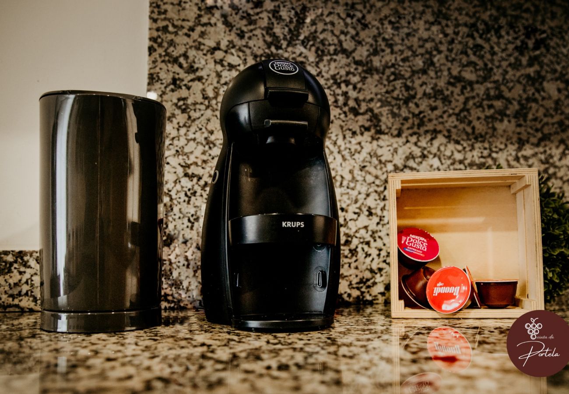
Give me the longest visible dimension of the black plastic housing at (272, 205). roughly 27 centimetres
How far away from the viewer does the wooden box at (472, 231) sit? roughly 75 centimetres
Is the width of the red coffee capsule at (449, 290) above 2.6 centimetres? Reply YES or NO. YES
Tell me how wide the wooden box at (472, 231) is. roughly 19 centimetres
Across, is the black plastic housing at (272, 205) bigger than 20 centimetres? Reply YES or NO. NO
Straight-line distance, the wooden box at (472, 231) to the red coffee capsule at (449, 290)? roughly 10 centimetres
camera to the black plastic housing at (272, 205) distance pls roughly 65 centimetres
